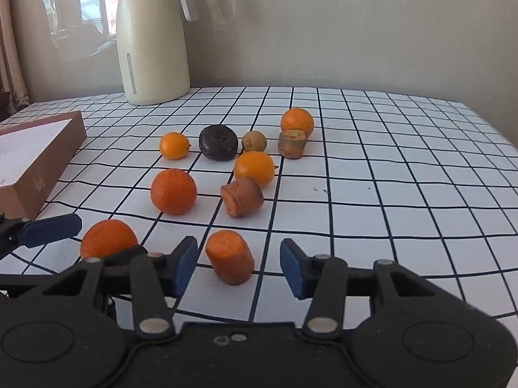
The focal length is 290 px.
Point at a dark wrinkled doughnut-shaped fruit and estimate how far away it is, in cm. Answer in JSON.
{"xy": [218, 142], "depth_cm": 30.1}
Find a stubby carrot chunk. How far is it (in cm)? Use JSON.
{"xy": [230, 256], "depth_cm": 16.7}
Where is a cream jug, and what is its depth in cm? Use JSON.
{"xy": [152, 32], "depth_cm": 43.9}
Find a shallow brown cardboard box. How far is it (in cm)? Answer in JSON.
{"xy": [12, 166], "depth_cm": 34.1}
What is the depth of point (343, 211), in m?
0.227
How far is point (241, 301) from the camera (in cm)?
16.3
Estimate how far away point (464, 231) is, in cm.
18.4
